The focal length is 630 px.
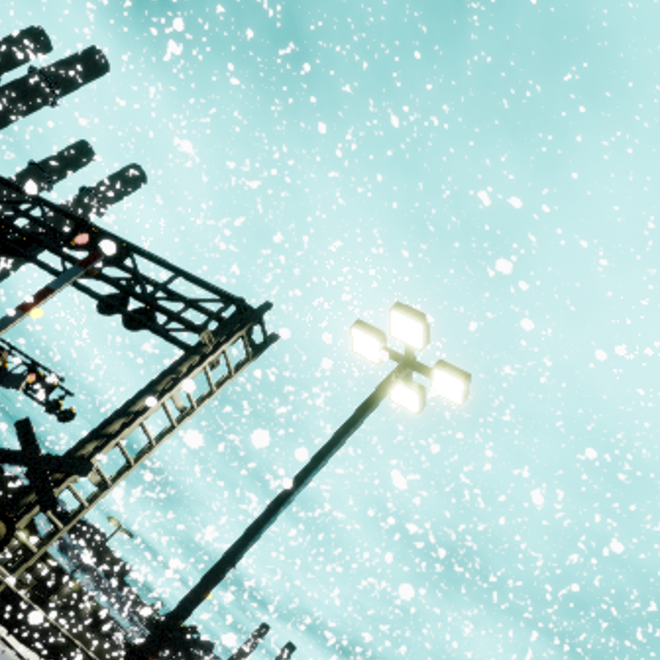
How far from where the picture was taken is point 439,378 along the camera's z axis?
1096cm

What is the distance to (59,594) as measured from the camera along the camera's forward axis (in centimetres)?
5714

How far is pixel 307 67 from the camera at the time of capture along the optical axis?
942 centimetres

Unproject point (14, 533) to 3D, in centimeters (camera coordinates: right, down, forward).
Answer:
(-419, 279, 842)

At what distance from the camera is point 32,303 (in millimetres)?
10598

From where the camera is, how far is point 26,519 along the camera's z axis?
29.2 feet

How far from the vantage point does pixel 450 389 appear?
10940 mm

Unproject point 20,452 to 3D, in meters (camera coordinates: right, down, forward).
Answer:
(-4.52, 1.90, 9.46)

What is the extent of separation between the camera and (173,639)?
17.1m

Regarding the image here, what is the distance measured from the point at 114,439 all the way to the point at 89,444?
0.55 metres

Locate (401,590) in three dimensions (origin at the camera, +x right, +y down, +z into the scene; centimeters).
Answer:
(72, 263, 590)

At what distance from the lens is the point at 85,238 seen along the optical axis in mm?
12766

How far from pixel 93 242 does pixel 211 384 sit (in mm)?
3770

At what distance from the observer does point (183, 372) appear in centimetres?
1065
